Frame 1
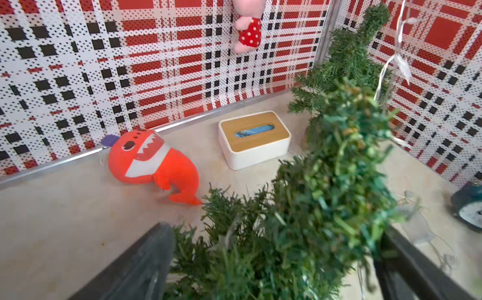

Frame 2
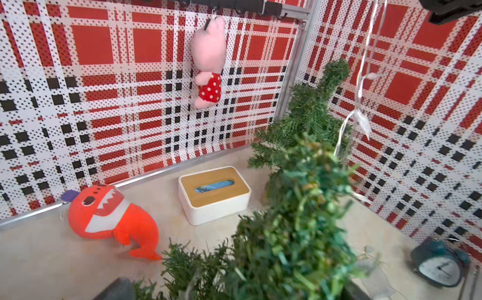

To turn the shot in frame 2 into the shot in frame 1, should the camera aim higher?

no

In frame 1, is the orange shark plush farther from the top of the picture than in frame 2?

no

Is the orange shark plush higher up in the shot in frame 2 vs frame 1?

no

